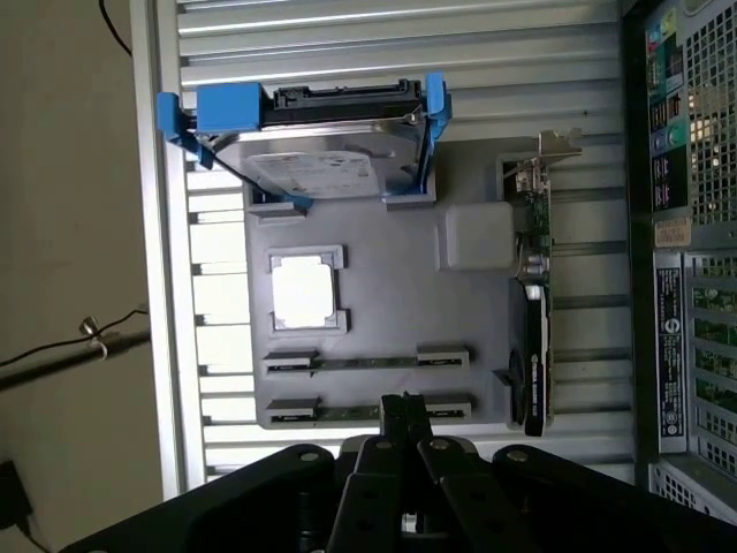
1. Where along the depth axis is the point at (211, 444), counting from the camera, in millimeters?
358 mm
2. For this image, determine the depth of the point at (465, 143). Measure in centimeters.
32.9 cm
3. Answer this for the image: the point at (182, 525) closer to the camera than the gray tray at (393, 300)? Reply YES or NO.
YES
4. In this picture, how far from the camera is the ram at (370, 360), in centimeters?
33.3 cm
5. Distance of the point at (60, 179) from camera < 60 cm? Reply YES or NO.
NO
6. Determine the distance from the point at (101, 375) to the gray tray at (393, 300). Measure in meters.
1.171 m
